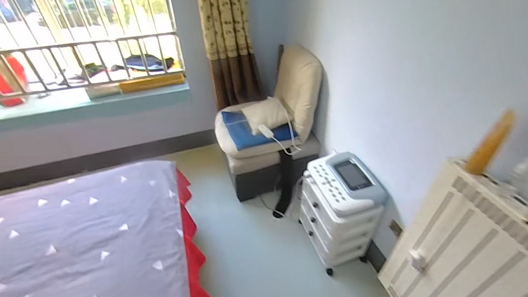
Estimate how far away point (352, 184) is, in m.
1.202
